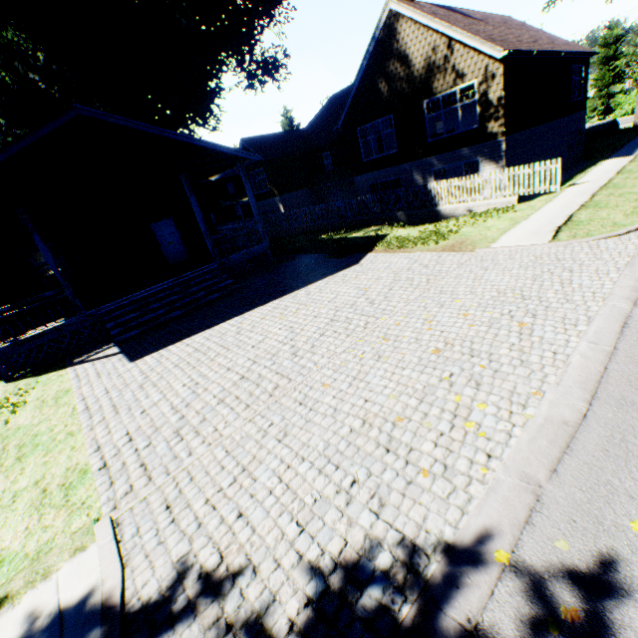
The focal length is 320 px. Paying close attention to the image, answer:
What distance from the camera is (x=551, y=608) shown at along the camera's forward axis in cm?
219

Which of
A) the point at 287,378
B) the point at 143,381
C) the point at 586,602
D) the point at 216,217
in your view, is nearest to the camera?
the point at 586,602

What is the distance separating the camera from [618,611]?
2.10 m

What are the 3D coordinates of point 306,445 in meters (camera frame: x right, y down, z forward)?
(-0.16, 1.62, 4.09)

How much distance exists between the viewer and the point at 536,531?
2.61 meters

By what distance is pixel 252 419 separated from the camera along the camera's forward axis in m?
4.95

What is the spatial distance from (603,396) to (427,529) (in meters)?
2.61

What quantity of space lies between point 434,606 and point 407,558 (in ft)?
1.16

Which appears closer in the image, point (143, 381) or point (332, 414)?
point (332, 414)

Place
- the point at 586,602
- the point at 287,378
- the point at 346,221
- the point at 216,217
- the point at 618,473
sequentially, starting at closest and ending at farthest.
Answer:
1. the point at 586,602
2. the point at 618,473
3. the point at 287,378
4. the point at 346,221
5. the point at 216,217

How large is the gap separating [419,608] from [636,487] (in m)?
2.11

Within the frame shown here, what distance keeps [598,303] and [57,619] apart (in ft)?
26.2

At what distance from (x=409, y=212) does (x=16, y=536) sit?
63.2ft

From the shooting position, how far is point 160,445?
4.97 meters

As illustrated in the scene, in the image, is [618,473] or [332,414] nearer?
[618,473]

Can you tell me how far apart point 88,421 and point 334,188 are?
3031 centimetres

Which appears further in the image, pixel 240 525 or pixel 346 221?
pixel 346 221

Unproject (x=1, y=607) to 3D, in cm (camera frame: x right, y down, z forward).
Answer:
(-314, 285, 315)

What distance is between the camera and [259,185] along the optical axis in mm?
34656

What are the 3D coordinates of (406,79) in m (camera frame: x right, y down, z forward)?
(4.87, -13.40, 17.83)

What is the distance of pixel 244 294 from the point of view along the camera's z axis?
457 inches

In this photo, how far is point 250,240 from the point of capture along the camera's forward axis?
46.1 feet

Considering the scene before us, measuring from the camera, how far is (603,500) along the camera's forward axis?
2.69 metres
